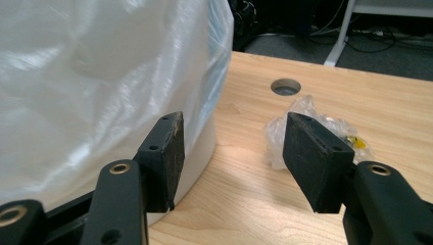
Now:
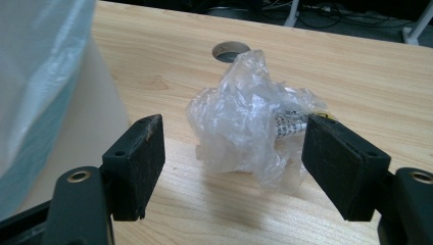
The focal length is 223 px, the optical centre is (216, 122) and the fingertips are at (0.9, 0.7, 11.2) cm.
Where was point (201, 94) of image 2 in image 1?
[272, 121]
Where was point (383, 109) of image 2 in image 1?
[409, 136]
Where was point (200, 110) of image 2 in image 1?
[273, 131]
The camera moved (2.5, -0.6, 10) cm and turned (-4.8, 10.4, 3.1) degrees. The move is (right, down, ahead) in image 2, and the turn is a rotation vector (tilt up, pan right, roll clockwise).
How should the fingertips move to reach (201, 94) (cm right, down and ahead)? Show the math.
Match in image 1: (272, 121)
Lens distortion: small
Without the rotation = (272, 121) rotated by (4.8, -10.4, -3.1) degrees = (230, 101)
Disparity in x = 230 - 201 = 29 px
Pixels from centre = 230 - 216 = 14 px
Depth = (focal length * move right - pixels from centre * move ahead) / disparity = (223 * 2.5 - 14 * 10) / 29 = (557.5 - 140) / 29 = 417.5 / 29 = 14.4 cm
Right of the camera = (x - centre x) * depth / focal length = (201 - 216) * 14.4 / 223 = -1.0 cm
Down from the camera = (y - centre y) * depth / focal length = (94 - 122) * 14.4 / 223 = -1.8 cm
From the fingertips = (right, down, depth) - fingertips = (-1.0, -1.8, 14.4) - (0.9, 0.7, 11.2) = (-1.9, -2.5, 3.2) cm
Would closing now pinch that exact spot? no
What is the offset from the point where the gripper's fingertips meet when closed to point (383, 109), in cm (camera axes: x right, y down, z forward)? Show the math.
Match in image 1: (409, 136)
Lens distortion: small
Without the rotation = (409, 136) rotated by (4.8, -10.4, -3.1) degrees = (347, 109)
Disparity in x = 347 - 383 = -36 px
Pixels from centre = 347 - 216 = 131 px
Depth = (focal length * move right - pixels from centre * move ahead) / disparity = (223 * 2.5 - 131 * 10) / (-36) = (557.5 - 1310) / (-36) = -752.5 / (-36) = 20.9 cm
Right of the camera: about 15.9 cm
Down from the camera: about -1.2 cm
From the fingertips = (right, down, depth) - fingertips = (15.9, -1.2, 20.9) - (0.9, 0.7, 11.2) = (15.0, -1.9, 9.7) cm
Would closing now pinch that exact spot? no
